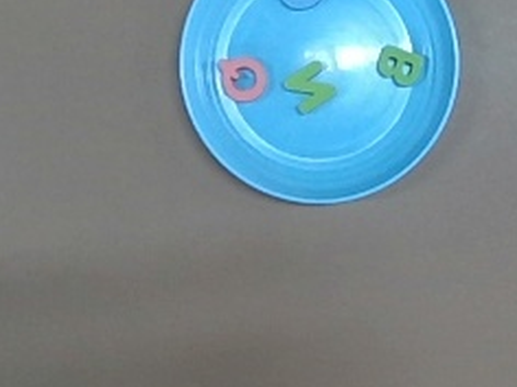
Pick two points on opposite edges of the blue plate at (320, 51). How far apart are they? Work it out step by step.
Real span ≈ 20.0 cm
Edge pixels: (180, 63), (458, 63)
Apparent span = 458 − 180 = 278 px
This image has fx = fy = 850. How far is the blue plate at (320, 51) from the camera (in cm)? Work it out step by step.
Distance = focal length × real span / apparent span = 850 × 20.0 / 278 = 61.2 cm
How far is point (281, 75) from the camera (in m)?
0.62
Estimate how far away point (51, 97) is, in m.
0.63
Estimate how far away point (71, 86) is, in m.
0.63
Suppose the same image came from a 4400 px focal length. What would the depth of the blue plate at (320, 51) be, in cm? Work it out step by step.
Distance = focal length × real span / apparent span = 4400 × 20.0 / 278 = 316.5 cm
